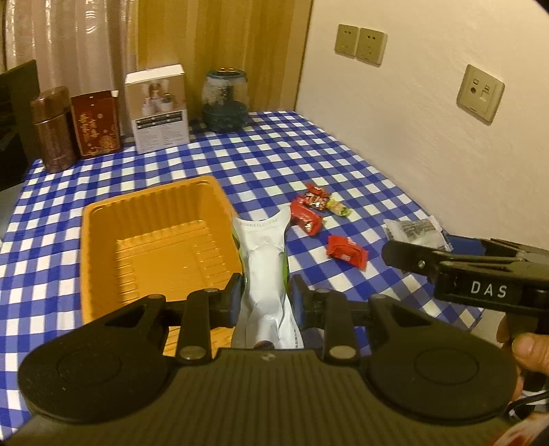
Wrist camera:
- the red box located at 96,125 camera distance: 0.474 metres.
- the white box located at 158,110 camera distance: 0.502 metres.
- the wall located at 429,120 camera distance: 0.427 metres.
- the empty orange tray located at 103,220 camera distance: 0.327 metres.
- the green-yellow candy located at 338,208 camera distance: 0.453 metres.
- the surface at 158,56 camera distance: 0.521 metres.
